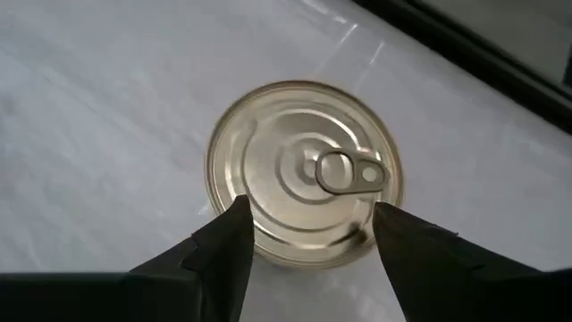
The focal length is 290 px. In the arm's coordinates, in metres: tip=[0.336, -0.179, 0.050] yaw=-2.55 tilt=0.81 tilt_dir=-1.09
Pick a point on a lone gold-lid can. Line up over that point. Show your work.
Lone gold-lid can: at (304, 170)
Spot straight below the gripper: (310, 221)
Error right in the picture ≈ -0.003 m
Error up in the picture ≈ 0.022 m
Picture right, in the arm's axes = (cos(yaw), sin(yaw)) = (cos(-2.55), sin(-2.55)) = (-0.830, -0.558)
Picture up, in the arm's axes = (-sin(yaw), cos(yaw)) = (0.558, -0.830)
Move = error right × picture right + error up × picture up = -0.003 × (-0.830, -0.558) + 0.022 × (0.558, -0.830) = (0.015, -0.017) m
New position = tip + move = (0.336, -0.179) + (0.015, -0.017) = (0.351, -0.196) m
Distance to move = √(0.015² + (-0.017)²) = 0.023 m
Lined up before the move (within 0.02 m)? 0.023 ≥ 0.02, so no
